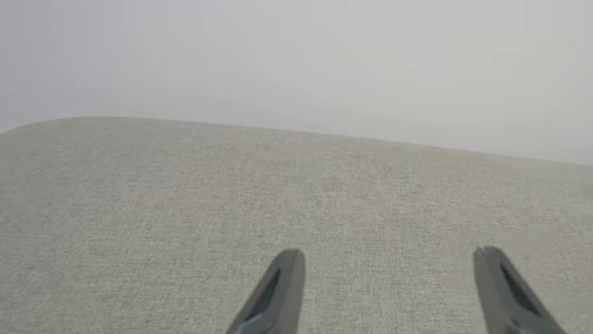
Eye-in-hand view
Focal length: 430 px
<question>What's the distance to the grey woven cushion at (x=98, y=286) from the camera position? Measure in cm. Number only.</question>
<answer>27.1</answer>
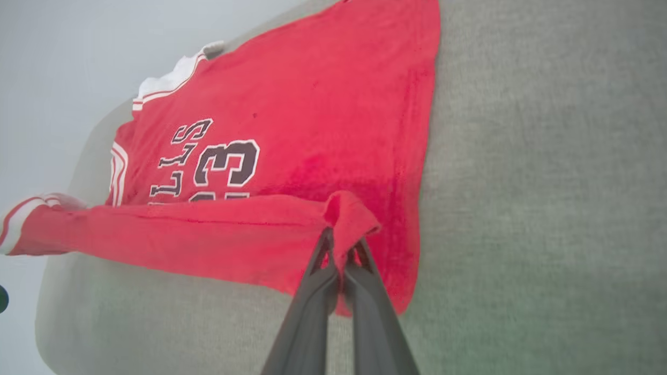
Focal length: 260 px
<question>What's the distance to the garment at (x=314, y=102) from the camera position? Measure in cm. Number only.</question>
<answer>22.1</answer>
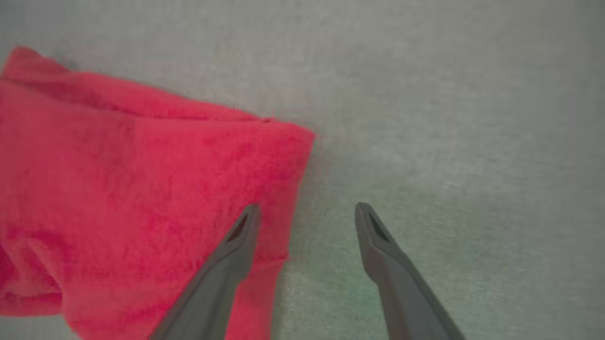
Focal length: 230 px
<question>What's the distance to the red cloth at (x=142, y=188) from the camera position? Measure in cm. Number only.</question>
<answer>16.2</answer>
